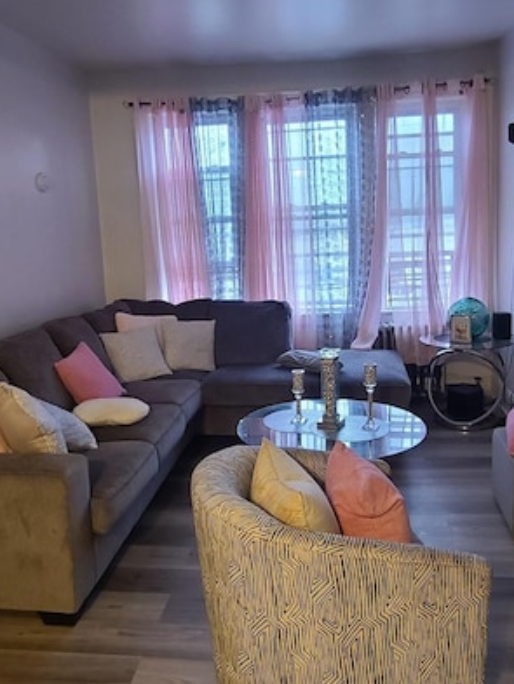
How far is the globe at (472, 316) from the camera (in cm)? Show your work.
Opposite edges: (469, 296), (469, 343)
Physical span ≈ 31.7 cm
Apparent span = 343 − 296 = 47 px
Focal length ≈ 600 px
Distance = focal length × physical span ÷ apparent span = 600 × 31.7 ÷ 47 = 404.7 cm
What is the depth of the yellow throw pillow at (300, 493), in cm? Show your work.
Opposite edges: (253, 467), (339, 527)
Physical span ≈ 26.9 cm
Apparent span = √((339 − 253)² + (527 − 467)²) = 105 px
Distance = focal length × physical span ÷ apparent span = 600 × 26.9 ÷ 105 = 153.7 cm
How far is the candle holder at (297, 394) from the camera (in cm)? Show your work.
Opposite edges: (297, 368), (297, 427)
Physical span ≈ 29.7 cm
Apparent span = 427 − 368 = 59 px
Distance = focal length × physical span ÷ apparent span = 600 × 29.7 ÷ 59 = 302.0 cm
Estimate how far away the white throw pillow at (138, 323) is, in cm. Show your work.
Opposite edges: (114, 319), (169, 319)
Physical span ≈ 38.2 cm
Apparent span = 169 − 114 = 55 px
Distance = focal length × physical span ÷ apparent span = 600 × 38.2 ÷ 55 = 416.7 cm
